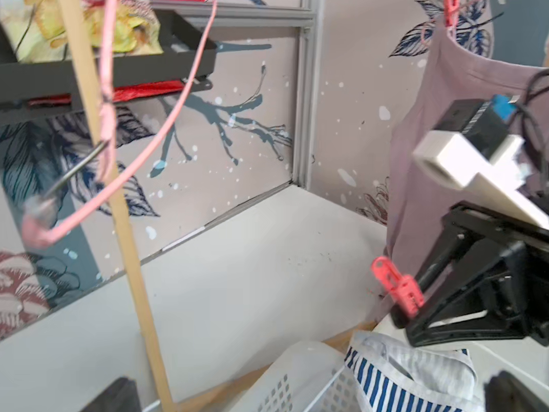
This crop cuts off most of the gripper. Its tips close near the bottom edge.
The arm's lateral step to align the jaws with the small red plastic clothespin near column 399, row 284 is 6 cm right.
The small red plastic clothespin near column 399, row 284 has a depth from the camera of 23 cm.
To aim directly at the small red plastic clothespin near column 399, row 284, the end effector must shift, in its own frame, down.
